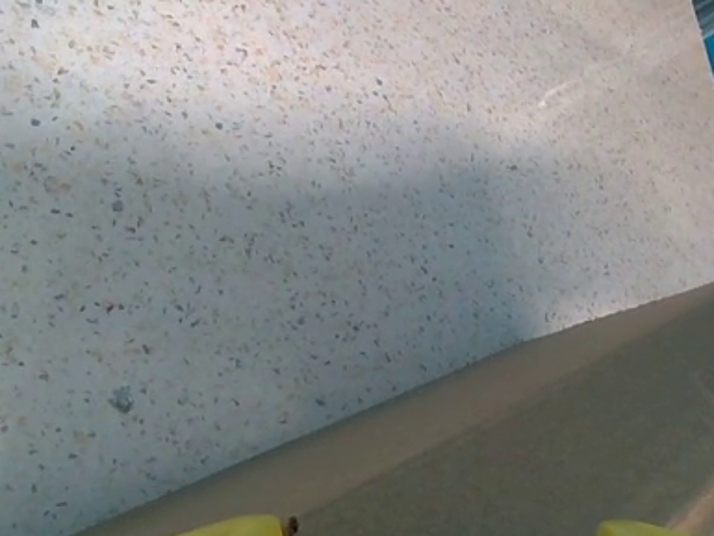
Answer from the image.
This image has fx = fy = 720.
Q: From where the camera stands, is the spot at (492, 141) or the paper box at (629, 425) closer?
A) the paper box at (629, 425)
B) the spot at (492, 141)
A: A)
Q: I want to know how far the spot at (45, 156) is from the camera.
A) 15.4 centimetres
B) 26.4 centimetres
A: B)
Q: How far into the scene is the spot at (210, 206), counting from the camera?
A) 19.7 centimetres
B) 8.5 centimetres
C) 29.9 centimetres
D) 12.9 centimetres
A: C)
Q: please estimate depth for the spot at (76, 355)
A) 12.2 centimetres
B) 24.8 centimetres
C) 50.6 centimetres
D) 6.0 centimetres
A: B)
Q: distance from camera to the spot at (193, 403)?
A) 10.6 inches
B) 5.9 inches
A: A)
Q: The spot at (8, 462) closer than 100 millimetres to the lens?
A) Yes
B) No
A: B)
